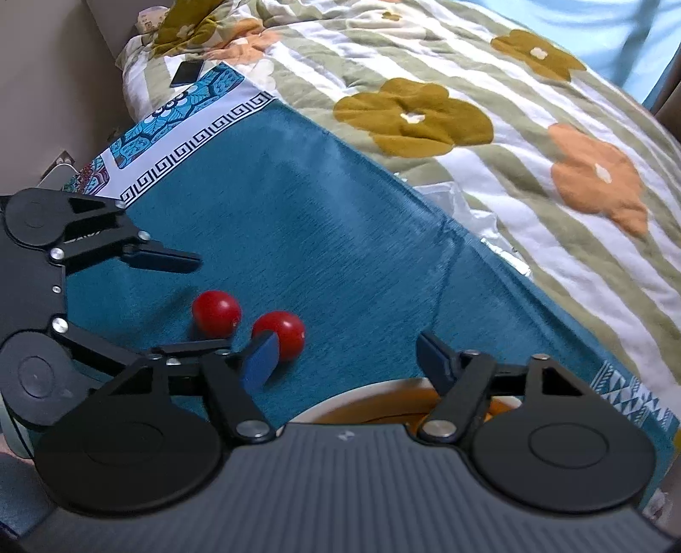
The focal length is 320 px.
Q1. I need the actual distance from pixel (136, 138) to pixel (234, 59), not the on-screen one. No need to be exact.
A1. Approximately 59 cm.

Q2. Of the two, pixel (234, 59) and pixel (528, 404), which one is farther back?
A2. Pixel (234, 59) is further away.

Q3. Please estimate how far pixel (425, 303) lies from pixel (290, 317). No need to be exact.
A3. Roughly 9 cm in a straight line.

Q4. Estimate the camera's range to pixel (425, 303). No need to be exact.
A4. Close to 20 cm.

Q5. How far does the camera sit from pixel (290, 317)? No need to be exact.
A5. It's 18 cm away.

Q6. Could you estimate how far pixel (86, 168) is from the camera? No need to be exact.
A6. The camera is 29 cm from pixel (86, 168).

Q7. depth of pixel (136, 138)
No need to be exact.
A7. The depth is 30 cm.

